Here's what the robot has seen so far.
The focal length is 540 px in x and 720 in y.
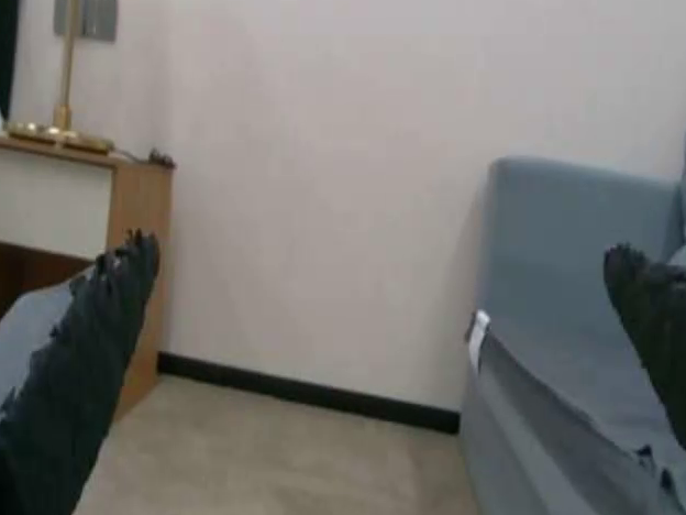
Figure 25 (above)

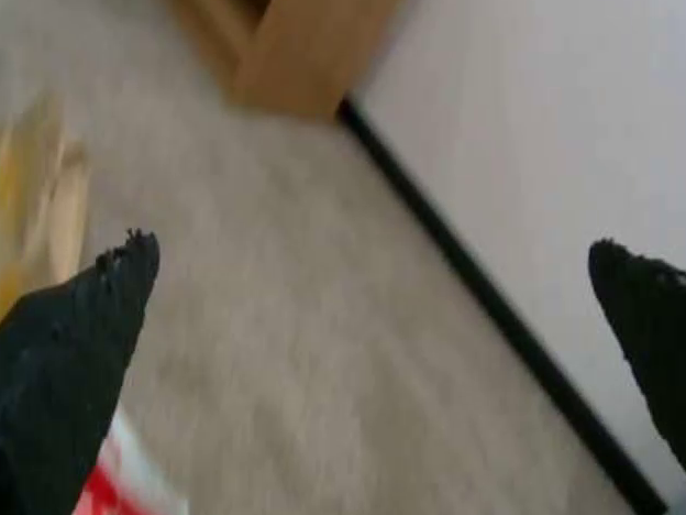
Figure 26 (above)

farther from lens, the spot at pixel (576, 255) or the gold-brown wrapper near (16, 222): the spot at pixel (576, 255)
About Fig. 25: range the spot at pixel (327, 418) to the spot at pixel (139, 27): 1.0 m
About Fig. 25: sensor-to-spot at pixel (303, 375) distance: 1.5 m
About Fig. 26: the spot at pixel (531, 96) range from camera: 1.0 m
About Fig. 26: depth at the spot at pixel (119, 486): 0.4 m
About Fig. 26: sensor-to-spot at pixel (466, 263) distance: 1.1 m
